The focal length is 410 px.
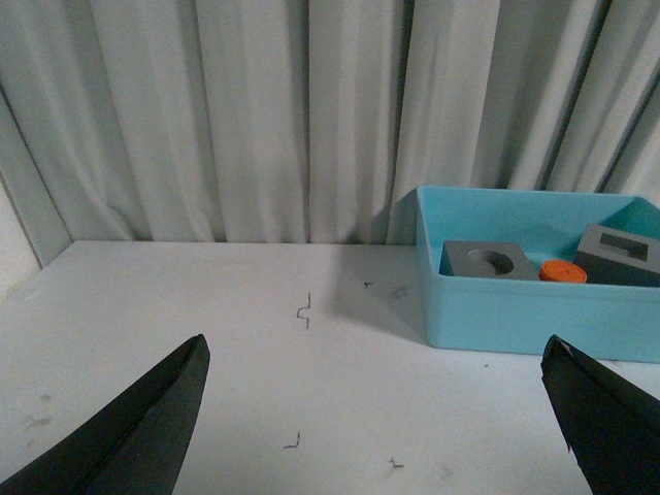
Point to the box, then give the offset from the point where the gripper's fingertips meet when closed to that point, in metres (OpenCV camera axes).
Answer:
[517, 315], offset (0.182, 0.041, 0.315)

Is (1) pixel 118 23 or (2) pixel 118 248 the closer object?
(1) pixel 118 23

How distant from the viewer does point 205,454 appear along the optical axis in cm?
35.6

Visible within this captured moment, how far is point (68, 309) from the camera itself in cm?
52.3

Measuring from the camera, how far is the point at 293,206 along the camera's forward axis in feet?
2.050

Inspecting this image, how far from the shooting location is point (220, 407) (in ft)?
1.303

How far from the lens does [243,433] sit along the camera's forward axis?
0.374 meters

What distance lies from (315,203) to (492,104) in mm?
277

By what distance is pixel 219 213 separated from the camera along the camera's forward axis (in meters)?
0.636

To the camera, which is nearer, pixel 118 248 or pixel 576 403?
pixel 576 403

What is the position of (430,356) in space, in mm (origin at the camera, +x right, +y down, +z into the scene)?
(111, 113, 453)

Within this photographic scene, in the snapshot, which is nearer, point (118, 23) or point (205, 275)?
point (118, 23)

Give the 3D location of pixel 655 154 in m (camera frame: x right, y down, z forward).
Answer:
(0.444, -0.136, 0.555)

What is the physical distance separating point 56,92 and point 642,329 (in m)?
0.736

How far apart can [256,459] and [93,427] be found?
0.321 meters

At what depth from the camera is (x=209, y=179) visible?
1.978ft

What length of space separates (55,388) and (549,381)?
1.556ft

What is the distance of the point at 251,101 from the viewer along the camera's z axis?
20.75 inches
